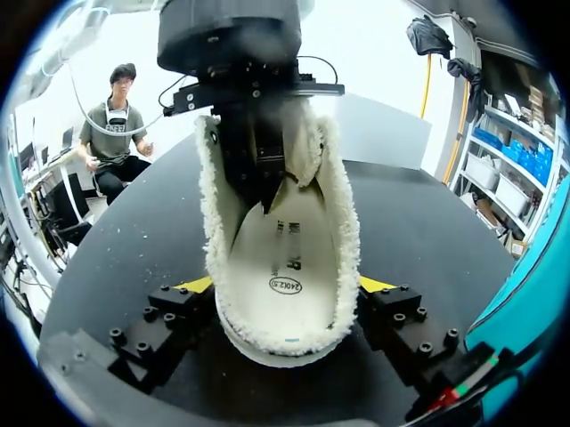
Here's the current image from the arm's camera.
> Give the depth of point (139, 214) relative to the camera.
16.8 cm.
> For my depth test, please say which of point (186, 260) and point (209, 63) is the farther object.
Point (186, 260).
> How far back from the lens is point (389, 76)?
113.9 cm.
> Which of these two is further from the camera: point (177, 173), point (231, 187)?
Point (177, 173).
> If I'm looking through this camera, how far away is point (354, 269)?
8.3 cm.
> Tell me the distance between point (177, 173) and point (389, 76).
179.0 cm.
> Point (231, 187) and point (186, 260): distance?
6.8 cm.
